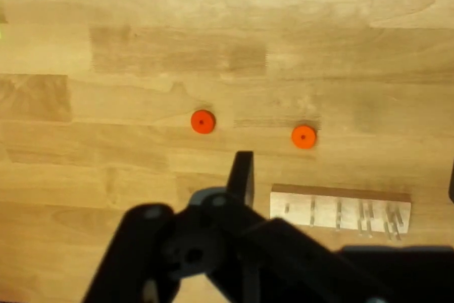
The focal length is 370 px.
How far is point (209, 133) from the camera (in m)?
0.58
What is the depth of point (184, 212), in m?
0.12
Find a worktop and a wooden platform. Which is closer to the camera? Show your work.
Worktop: at (387, 49), depth ≈ 51.4 cm
Wooden platform: at (326, 210), depth ≈ 58.0 cm
Depths: 51.4 < 58.0
Closer to the camera: worktop
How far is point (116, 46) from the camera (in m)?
0.56
